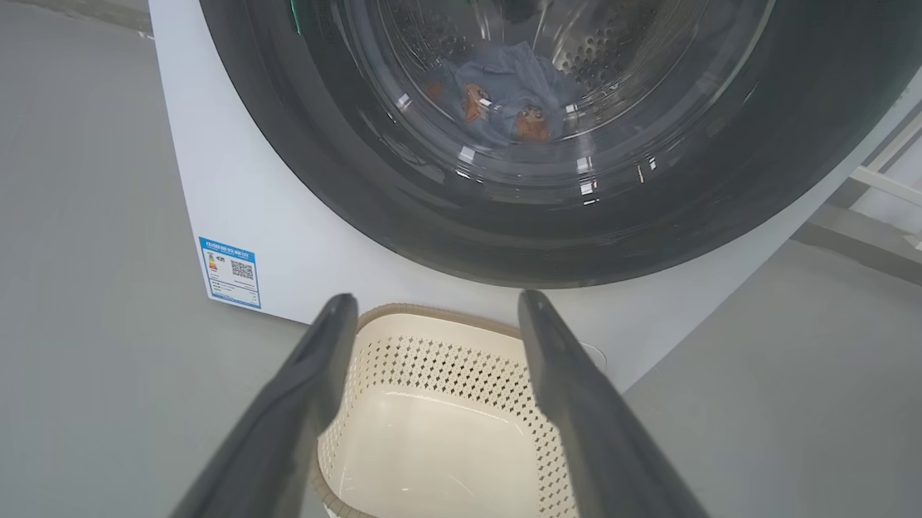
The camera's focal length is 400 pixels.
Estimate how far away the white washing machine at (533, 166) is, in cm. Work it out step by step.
Real size ≈ 58.4 cm
Endpoints: (179, 166), (855, 166)
Apparent size = 855 - 179 = 676 px
Distance from the camera = focal length · real size / apparent size = 400 · 58.4 / 676 = 34.6 cm
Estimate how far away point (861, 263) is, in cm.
113.0
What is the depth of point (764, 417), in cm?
60.7
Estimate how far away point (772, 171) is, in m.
0.273
